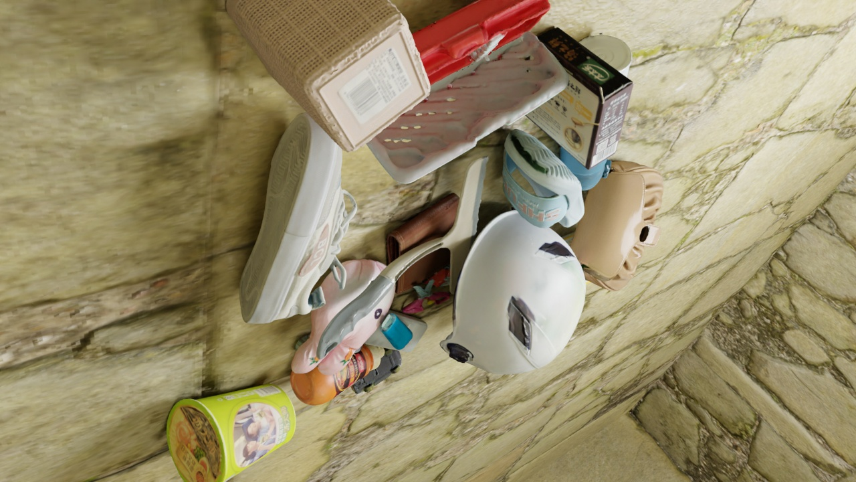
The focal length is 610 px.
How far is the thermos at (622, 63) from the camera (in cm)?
75.9
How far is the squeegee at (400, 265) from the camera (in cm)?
69.1
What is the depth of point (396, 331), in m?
0.80
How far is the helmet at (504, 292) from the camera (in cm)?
83.1
